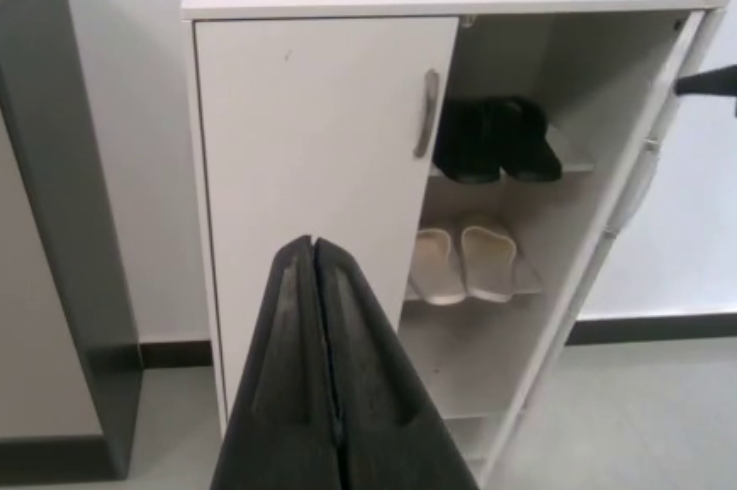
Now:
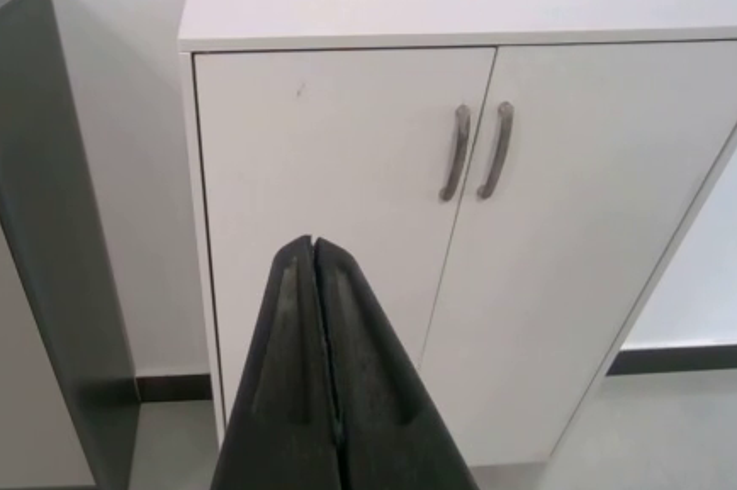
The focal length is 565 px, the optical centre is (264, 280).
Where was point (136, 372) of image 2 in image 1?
[140, 338]
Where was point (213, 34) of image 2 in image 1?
[212, 4]
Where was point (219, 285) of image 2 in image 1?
[217, 237]
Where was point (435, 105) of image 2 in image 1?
[406, 71]
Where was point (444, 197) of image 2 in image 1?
[417, 154]
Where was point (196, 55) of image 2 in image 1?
[196, 22]
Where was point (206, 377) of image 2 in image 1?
[206, 344]
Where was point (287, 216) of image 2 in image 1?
[277, 177]
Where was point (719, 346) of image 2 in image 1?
[690, 317]
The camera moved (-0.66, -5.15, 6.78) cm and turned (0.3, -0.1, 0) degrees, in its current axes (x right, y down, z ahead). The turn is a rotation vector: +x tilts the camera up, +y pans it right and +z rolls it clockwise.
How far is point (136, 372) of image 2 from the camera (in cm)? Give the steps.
In image 1: (140, 338)
Lens distortion: small
Without the rotation = (140, 338) rotated by (-0.3, 0.1, 0) degrees = (141, 341)
Shift in y = 341 − 372 = -31 px
Pixels from centre = 341 − 280 = 61 px
Depth = (focal length × move down − pixels from centre × move ahead) ÷ shift = (565 × (-5.15) − 61 × 6.78) ÷ (-31) = (-2909.75 − 413.58) ÷ (-31) = -3323.33 ÷ (-31) = 107.2 cm
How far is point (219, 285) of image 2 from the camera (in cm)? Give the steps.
In image 1: (217, 237)
Lens distortion: small
Without the rotation = (217, 237) rotated by (-0.3, 0.1, 0) degrees = (218, 240)
Shift in y = 240 − 285 = -45 px
Pixels from centre = 240 − 280 = -40 px
Depth = (focal length × move down − pixels from centre × move ahead) ÷ shift = (565 × (-5.15) − (-40) × 6.78) ÷ (-45) = (-2909.75 − (-271.2)) ÷ (-45) = -2638.55 ÷ (-45) = 58.6 cm
